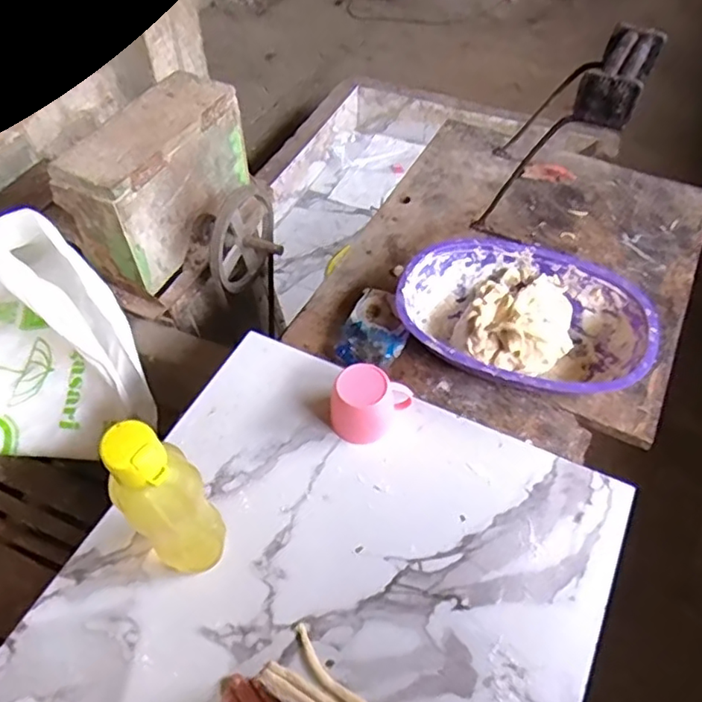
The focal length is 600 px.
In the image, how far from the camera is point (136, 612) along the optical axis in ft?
1.890

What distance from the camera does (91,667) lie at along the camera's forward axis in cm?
54.8

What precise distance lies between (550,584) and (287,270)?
63.45 inches

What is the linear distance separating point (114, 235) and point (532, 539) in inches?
30.25

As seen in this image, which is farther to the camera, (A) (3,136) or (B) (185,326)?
(A) (3,136)

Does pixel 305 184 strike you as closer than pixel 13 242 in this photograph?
No

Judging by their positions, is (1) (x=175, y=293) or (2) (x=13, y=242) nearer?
(2) (x=13, y=242)

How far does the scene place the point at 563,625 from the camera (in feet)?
1.850

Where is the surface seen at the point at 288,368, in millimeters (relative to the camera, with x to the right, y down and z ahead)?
(-79, 22, 749)

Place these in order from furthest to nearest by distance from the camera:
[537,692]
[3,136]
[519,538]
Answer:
1. [3,136]
2. [519,538]
3. [537,692]

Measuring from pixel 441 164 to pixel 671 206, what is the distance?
1.234 ft

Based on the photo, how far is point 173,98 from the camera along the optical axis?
104.3cm

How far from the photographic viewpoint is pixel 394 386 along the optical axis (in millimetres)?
672

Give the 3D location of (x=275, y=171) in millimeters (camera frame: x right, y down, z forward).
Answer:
(-274, -651, 2161)

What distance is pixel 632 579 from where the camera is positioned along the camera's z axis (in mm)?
1386

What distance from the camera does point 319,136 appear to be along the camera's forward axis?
2296 millimetres

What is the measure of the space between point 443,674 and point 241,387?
386 mm

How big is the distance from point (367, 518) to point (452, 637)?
139 millimetres

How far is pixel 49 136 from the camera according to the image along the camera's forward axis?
167.6cm

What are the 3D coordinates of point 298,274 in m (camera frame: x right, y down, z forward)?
(-0.181, -0.263, 2.055)

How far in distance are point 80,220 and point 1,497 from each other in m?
0.519

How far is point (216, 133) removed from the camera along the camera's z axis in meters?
1.077

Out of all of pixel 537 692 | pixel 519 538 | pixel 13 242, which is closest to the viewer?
pixel 537 692
